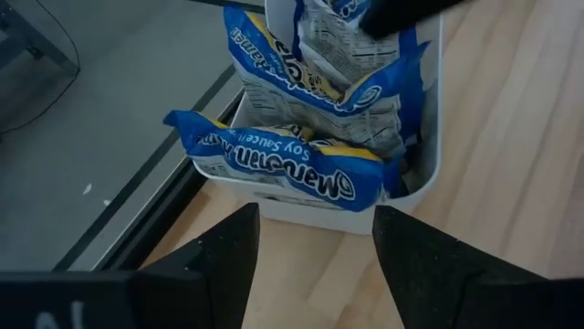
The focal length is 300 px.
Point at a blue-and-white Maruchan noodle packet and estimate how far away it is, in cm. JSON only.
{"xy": [331, 170], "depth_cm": 12.7}
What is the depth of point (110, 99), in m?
1.76
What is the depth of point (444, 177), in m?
0.22
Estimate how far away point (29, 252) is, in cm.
132.6
